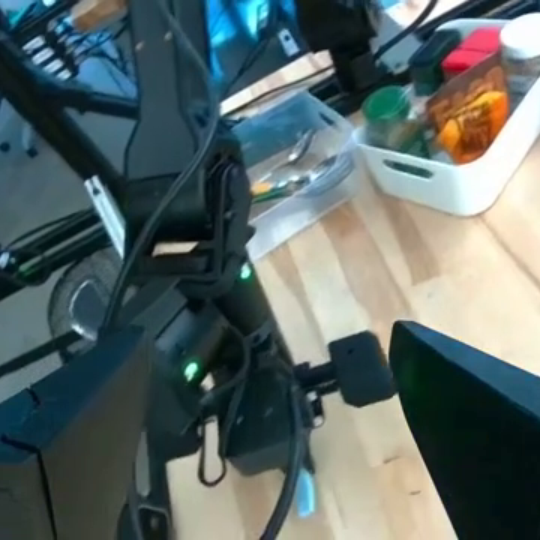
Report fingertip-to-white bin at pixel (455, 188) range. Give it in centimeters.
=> ~40.2 cm
